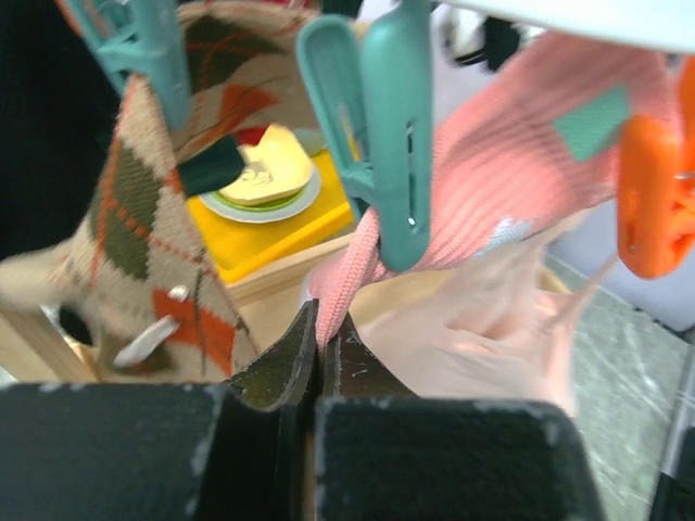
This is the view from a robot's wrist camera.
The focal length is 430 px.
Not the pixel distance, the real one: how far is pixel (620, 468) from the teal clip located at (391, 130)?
Roughly 56.9cm in a straight line.
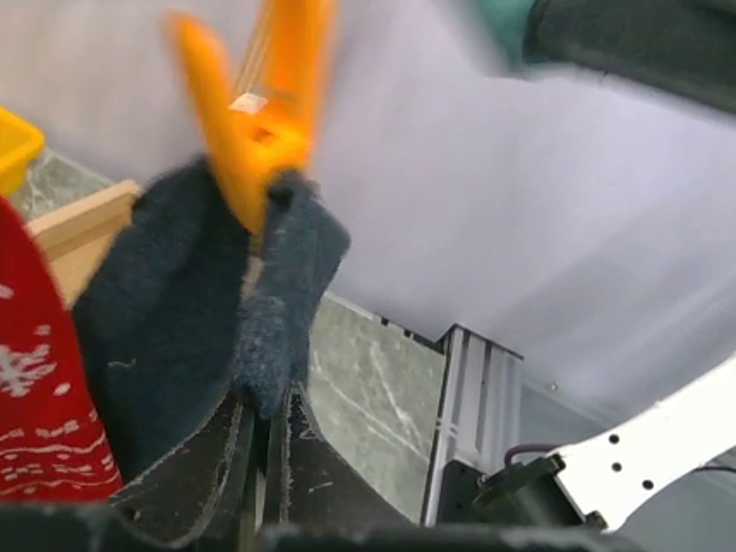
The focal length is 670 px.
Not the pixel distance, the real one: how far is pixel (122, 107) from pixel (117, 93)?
Roughly 1.5cm in a straight line.
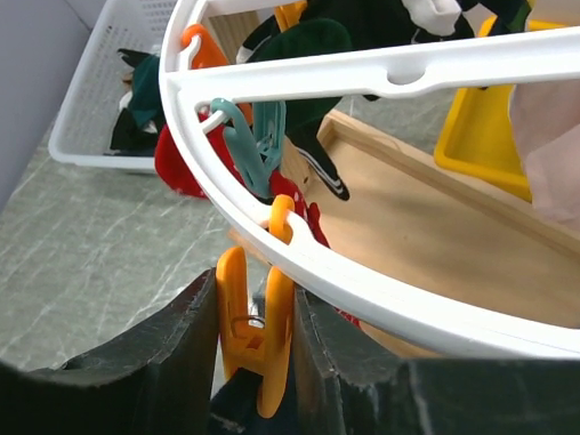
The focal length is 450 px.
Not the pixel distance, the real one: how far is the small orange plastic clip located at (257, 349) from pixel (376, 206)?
Roughly 50.0cm in a straight line.
